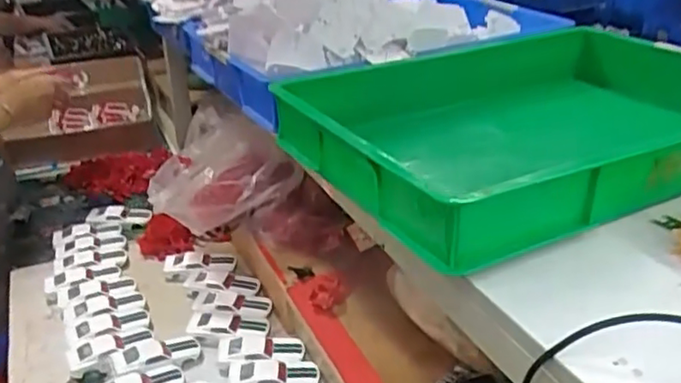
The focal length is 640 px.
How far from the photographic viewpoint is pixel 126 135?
1570mm

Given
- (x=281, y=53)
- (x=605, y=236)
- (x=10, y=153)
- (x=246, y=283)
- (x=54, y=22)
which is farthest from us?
(x=54, y=22)

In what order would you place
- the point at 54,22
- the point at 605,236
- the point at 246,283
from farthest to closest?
the point at 54,22
the point at 246,283
the point at 605,236

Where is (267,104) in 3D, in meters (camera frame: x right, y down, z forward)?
(-0.095, -0.113, 0.837)

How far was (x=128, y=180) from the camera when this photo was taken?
149.4 centimetres

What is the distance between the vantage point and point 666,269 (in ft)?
1.869

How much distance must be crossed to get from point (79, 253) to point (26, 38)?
1.696 meters

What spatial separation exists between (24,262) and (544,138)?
3.207ft

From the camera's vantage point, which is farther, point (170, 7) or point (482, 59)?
point (170, 7)

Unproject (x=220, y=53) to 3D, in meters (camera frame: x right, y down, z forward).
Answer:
(-0.169, -0.194, 0.897)

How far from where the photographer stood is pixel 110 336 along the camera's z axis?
1007mm

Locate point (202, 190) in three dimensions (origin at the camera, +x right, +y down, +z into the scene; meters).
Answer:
(-0.221, -0.002, 1.025)

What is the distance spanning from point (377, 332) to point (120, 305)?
448 millimetres

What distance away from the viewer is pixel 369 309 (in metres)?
0.969

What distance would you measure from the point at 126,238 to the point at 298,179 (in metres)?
0.429

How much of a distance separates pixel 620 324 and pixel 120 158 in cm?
131.0

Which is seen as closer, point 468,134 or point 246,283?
point 468,134

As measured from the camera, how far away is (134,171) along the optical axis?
1508 mm

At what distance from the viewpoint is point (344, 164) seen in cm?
65.2

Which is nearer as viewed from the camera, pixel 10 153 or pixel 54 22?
pixel 10 153

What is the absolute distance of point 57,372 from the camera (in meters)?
0.962

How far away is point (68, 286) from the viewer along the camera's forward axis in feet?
3.675

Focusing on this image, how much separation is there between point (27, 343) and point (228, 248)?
1.225 ft
